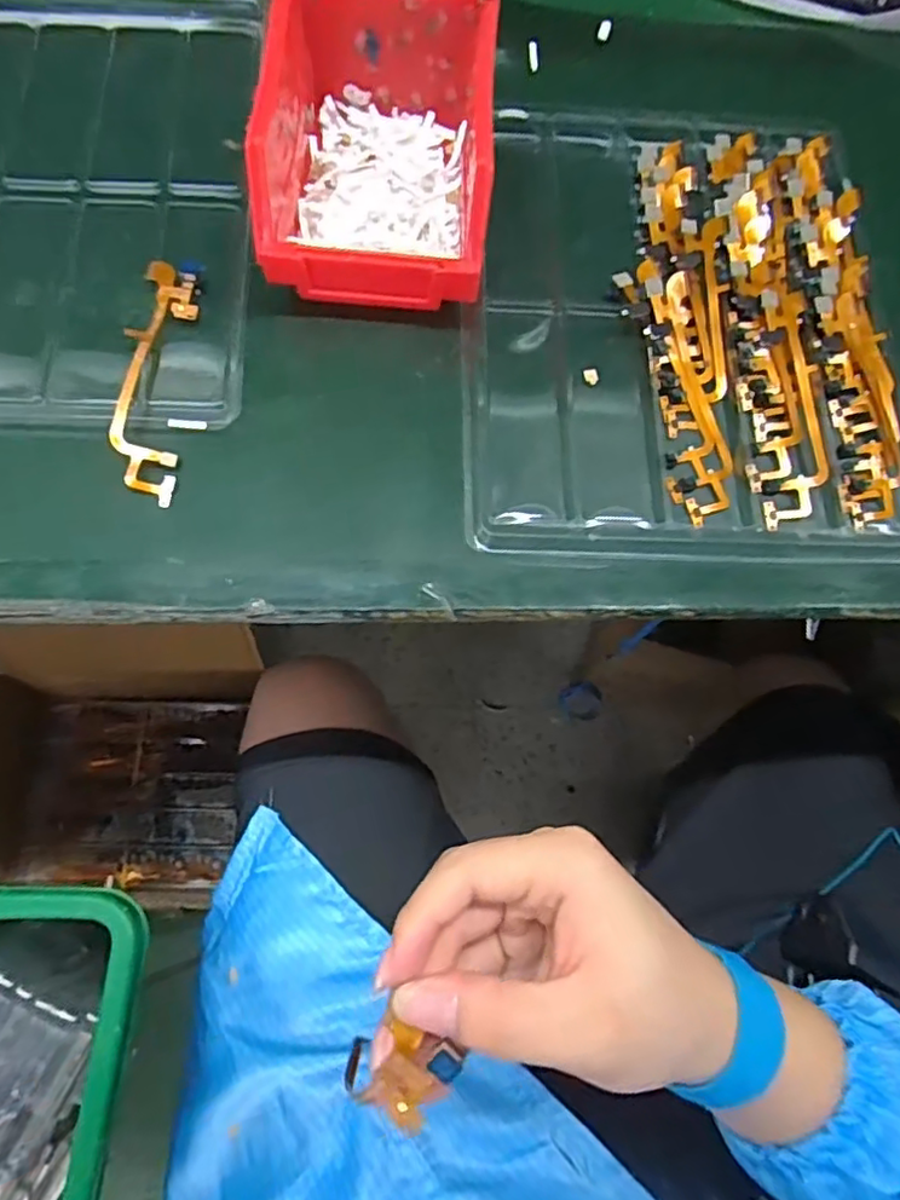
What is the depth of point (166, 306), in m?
0.320
